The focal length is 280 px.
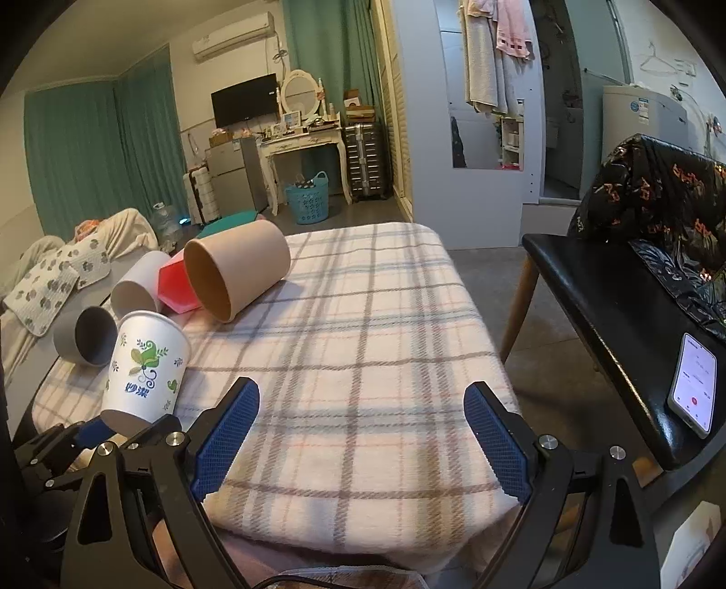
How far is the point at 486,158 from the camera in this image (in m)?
1.15

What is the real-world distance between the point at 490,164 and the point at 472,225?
1.114ft

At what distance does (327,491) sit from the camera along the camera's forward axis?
0.12 m

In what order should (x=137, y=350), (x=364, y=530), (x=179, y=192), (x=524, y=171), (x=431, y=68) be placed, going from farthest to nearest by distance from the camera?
(x=179, y=192), (x=524, y=171), (x=431, y=68), (x=137, y=350), (x=364, y=530)

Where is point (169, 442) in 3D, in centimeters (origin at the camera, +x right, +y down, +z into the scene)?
(-5.8, 4.2, 6.2)

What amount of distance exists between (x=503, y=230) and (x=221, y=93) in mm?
2888

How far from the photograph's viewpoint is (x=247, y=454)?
0.14 m

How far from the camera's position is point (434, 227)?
1341mm

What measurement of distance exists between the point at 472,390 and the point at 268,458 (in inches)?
4.64

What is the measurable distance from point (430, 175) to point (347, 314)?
46.37 inches

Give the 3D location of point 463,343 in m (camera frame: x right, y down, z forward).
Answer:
(0.074, 0.029, 0.194)

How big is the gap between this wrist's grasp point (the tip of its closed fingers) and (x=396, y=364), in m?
0.06

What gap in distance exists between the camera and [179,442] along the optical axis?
2.48 inches

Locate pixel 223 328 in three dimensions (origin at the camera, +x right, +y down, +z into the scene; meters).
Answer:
(-0.135, 0.023, 0.248)

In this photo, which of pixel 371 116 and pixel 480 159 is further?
pixel 371 116

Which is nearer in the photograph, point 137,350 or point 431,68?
point 137,350

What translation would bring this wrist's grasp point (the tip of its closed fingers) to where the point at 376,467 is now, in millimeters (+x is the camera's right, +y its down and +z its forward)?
(6, 49, 0)

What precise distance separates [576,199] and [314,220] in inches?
72.97

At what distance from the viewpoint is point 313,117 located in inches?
83.06

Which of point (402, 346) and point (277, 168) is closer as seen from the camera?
point (402, 346)

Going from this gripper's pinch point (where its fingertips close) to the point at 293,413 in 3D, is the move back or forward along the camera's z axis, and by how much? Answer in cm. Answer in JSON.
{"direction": "forward", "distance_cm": 3.4}

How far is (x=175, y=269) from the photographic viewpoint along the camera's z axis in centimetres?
25.8

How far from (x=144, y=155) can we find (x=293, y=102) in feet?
6.87

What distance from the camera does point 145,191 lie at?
2614 millimetres

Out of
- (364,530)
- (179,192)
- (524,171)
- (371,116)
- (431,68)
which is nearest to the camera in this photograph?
(364,530)

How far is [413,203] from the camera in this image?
128.0 cm

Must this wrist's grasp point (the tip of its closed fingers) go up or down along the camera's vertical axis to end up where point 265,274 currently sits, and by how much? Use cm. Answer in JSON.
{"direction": "up", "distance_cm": 6.6}
